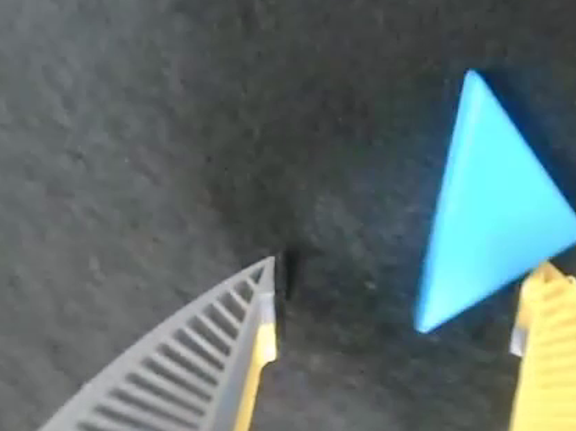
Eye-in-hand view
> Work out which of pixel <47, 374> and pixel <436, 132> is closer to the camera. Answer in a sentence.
The closer one is pixel <436, 132>.
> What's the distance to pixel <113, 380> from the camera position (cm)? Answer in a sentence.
It's roughly 9.3 cm from the lens.
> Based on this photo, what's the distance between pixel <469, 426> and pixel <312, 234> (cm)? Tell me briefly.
Roughly 5.2 cm in a straight line.
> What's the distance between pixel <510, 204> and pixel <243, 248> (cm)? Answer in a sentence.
That's roughly 4.8 cm.
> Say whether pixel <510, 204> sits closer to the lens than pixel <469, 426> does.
yep
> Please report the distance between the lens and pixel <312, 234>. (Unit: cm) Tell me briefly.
Roughly 11.4 cm from the viewpoint.
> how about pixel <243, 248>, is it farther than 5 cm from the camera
yep
